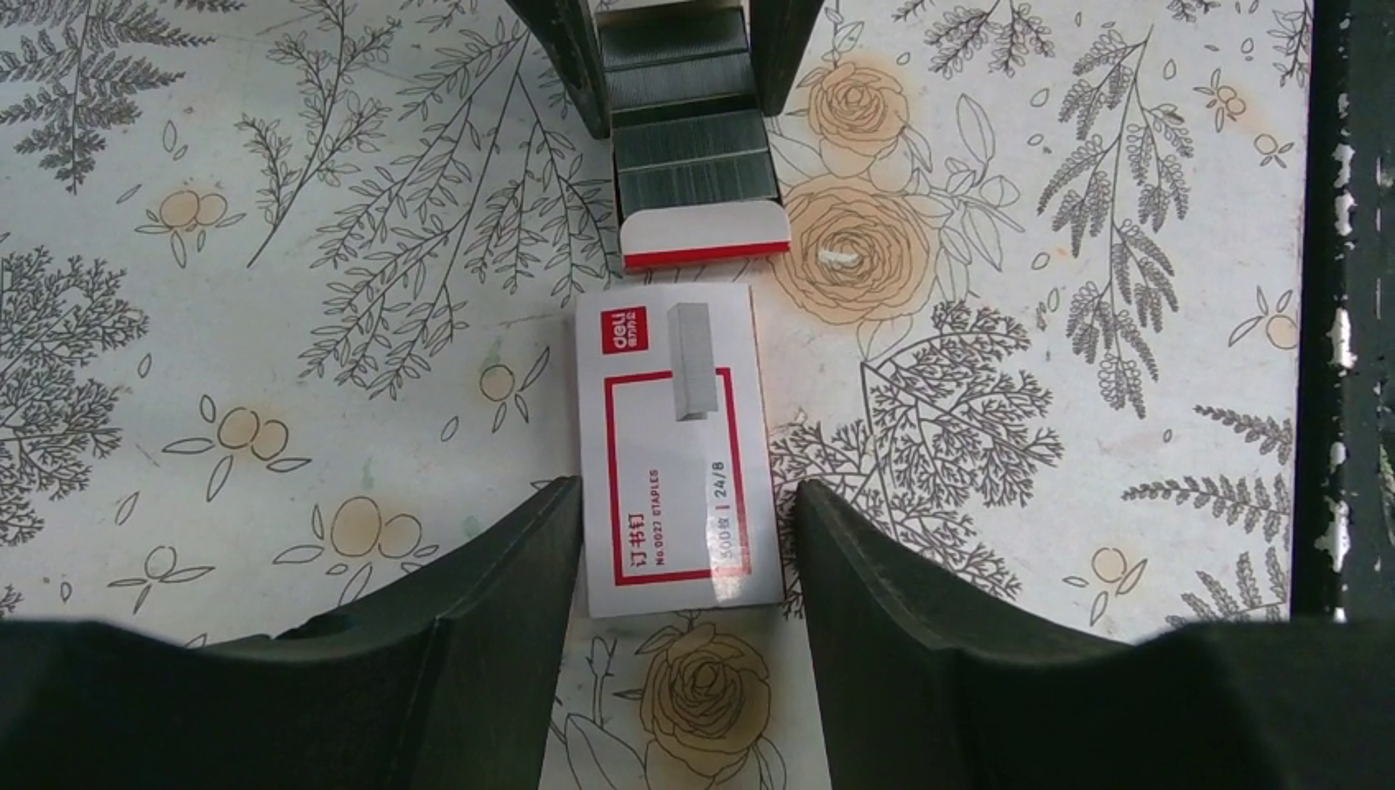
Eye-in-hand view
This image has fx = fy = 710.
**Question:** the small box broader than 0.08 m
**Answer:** no

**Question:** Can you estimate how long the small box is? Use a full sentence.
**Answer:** Measured end to end, the small box is approximately 0.066 m.

